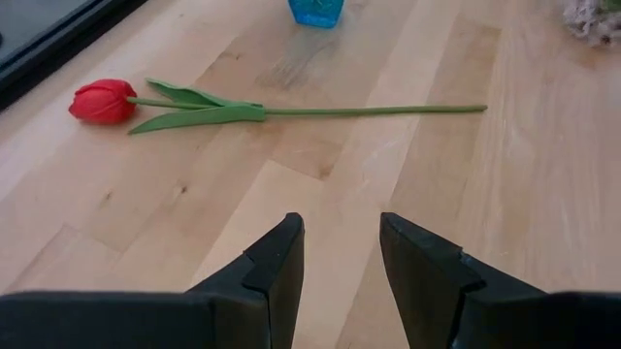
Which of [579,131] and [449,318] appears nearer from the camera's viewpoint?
[449,318]

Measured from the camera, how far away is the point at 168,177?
0.729 ft

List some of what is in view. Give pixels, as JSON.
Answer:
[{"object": "teal vase", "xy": [317, 11]}]

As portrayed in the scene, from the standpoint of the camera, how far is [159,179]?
8.70 inches

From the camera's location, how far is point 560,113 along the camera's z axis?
0.27 meters

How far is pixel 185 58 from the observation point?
0.28 m

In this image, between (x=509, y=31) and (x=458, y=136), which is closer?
(x=458, y=136)

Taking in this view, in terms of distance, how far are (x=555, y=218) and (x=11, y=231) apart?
36.4 centimetres

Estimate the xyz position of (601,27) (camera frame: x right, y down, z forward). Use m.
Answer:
(0.293, -0.153, 0.317)

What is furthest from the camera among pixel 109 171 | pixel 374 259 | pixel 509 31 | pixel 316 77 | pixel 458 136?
pixel 509 31

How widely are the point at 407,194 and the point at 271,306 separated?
0.588 feet

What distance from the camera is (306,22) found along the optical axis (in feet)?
1.03

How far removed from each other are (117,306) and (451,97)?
0.953 ft

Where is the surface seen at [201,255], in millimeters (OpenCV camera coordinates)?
(-70, 48, 196)

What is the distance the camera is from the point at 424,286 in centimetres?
7.2

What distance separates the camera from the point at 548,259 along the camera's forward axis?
0.20 meters

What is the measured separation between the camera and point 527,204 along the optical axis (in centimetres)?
22.4

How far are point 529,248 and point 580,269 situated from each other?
3.3 cm
